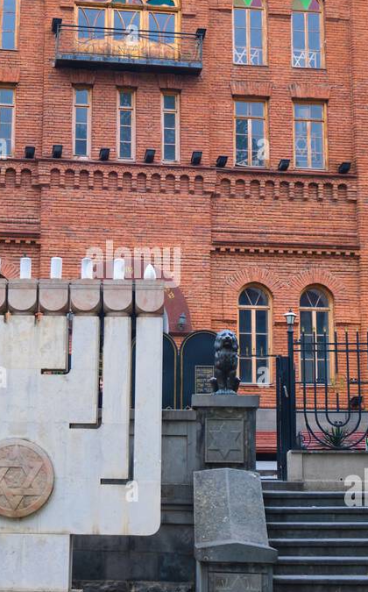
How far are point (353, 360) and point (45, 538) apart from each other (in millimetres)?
14237

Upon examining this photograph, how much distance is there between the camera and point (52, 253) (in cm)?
2283

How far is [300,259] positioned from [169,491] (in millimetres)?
13432

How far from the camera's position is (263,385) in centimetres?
2296

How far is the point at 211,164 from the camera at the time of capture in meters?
23.9

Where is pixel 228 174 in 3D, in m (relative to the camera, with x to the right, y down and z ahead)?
(1.10, -3.06, 24.08)

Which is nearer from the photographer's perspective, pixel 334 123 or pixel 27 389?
pixel 27 389

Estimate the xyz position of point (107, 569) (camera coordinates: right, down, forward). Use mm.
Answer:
(-921, 3285, 11397)

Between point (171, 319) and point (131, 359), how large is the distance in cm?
1323

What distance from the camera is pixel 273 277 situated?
2396 centimetres

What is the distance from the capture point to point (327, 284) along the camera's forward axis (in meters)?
24.2

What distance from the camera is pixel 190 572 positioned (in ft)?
37.6

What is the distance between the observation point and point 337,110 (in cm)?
2536

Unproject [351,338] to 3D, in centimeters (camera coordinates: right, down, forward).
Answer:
(415, 104, 2387)

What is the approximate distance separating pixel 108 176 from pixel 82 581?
44.6 feet

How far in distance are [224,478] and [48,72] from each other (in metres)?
15.5

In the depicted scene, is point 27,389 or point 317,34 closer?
point 27,389

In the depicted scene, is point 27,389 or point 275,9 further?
point 275,9

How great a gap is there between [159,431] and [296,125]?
1718 cm

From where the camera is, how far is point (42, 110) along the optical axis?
23.6 metres

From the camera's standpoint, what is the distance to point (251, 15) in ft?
83.5
